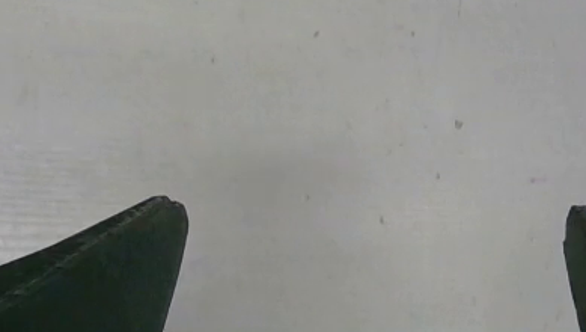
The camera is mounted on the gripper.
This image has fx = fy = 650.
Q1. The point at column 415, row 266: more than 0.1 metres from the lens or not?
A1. yes

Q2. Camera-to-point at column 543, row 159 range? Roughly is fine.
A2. approximately 0.34 metres

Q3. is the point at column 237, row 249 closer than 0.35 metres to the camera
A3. yes

